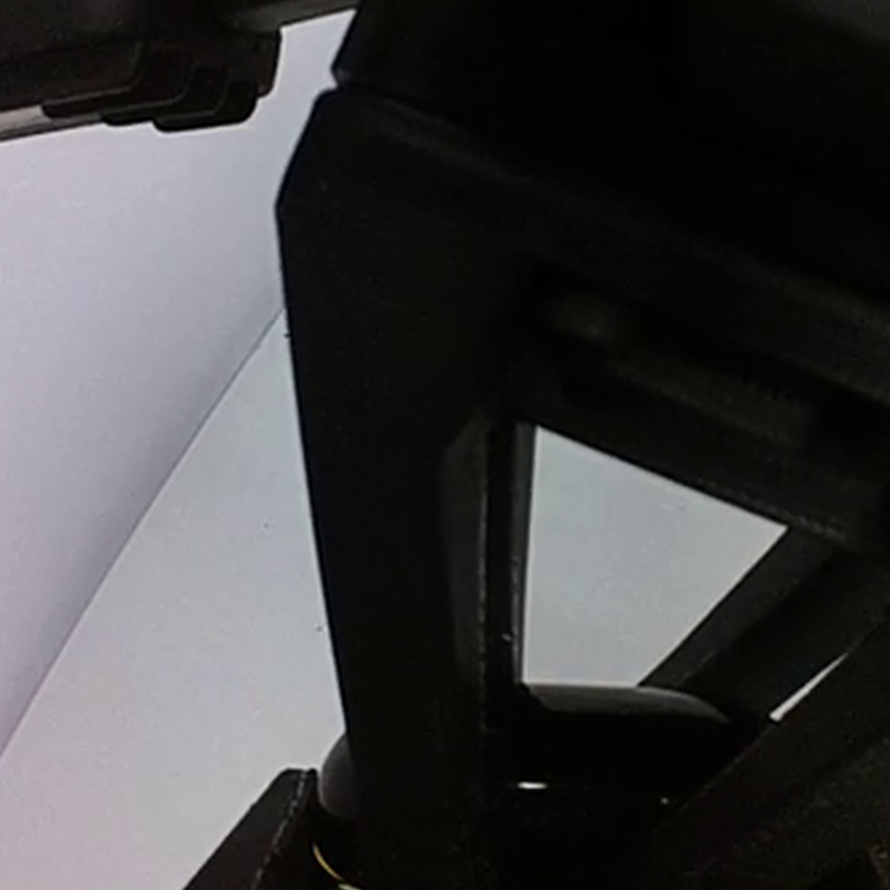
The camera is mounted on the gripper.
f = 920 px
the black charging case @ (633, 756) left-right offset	0.5 cm to the right
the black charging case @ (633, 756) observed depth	8.1 cm
